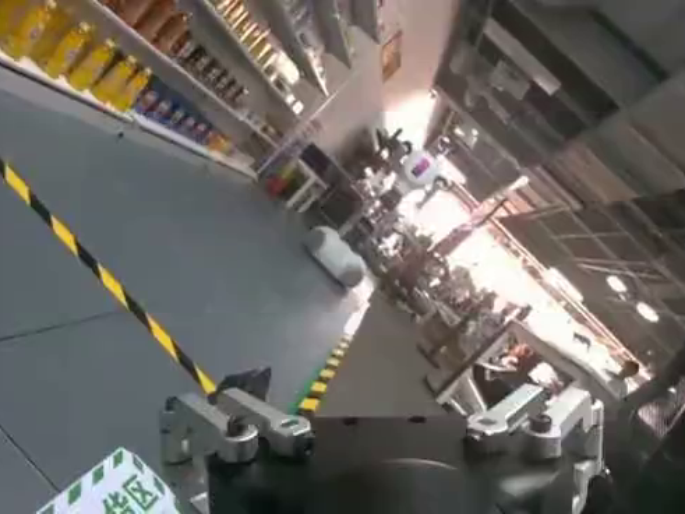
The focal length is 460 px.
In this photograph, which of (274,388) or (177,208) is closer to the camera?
(274,388)

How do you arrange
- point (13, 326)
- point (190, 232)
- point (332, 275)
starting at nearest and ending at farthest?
1. point (13, 326)
2. point (190, 232)
3. point (332, 275)

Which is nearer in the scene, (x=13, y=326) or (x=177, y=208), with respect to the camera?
(x=13, y=326)

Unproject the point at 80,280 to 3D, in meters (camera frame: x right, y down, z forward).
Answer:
(-0.637, 0.056, 1.131)

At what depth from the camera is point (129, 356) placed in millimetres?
1041

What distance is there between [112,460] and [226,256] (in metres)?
1.507

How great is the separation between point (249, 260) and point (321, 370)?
0.813 metres

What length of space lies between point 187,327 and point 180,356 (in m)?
0.172

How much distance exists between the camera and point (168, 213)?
6.764 feet

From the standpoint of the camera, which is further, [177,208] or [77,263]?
[177,208]

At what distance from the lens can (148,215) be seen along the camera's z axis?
185.3 centimetres

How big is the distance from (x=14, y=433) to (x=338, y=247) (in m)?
3.354

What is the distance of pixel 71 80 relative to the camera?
1857 millimetres

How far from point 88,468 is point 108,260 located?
0.709m

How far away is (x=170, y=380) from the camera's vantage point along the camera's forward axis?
3.575 feet

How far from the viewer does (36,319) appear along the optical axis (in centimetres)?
91.1

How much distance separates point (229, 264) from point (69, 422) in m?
1.404

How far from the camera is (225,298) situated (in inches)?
70.10

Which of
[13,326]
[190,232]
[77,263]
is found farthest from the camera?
[190,232]

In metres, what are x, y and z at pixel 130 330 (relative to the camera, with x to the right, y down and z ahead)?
(-0.513, 0.177, 1.125)

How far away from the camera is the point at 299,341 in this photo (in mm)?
2058

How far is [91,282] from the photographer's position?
115.7 cm

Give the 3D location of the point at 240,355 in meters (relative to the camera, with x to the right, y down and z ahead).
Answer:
(-0.328, 0.317, 1.492)
